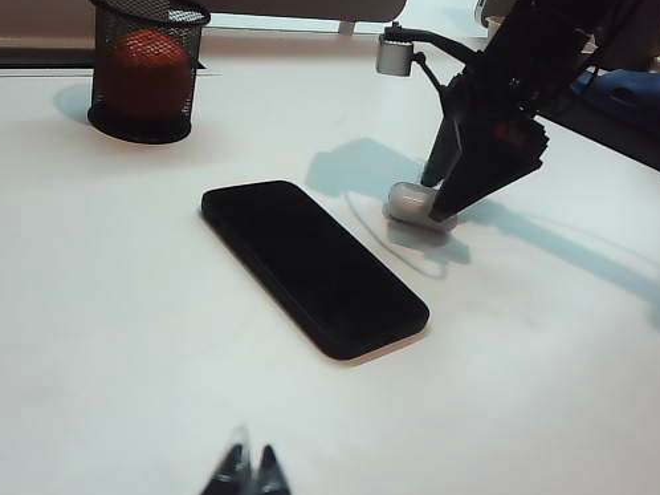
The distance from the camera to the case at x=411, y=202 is 0.46 meters.
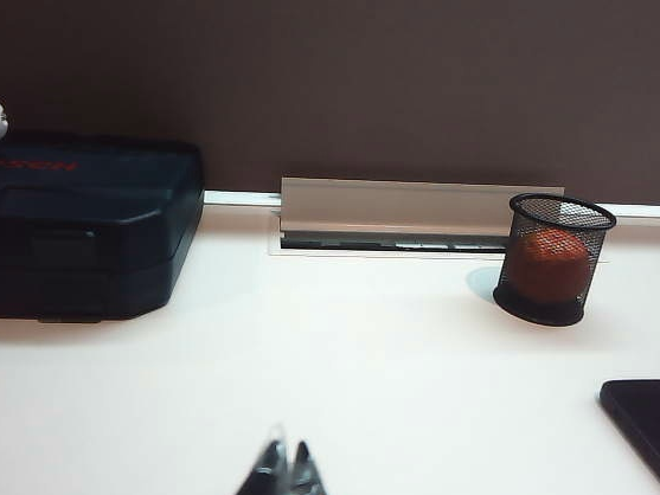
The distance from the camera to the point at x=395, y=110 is 0.66 meters.
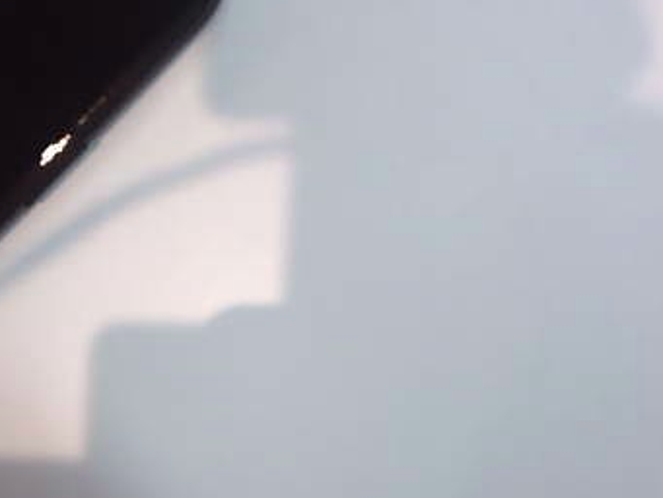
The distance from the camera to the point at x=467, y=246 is 0.18 meters.
